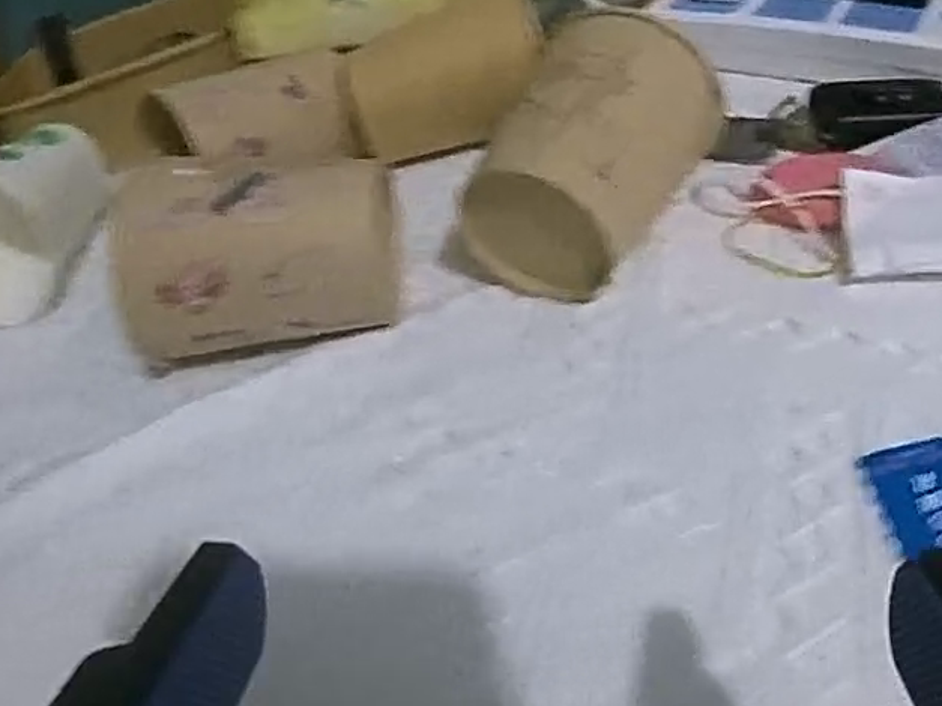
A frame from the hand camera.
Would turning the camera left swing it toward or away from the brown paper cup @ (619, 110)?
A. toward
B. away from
B

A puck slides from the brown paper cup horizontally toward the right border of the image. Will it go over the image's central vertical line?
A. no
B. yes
A

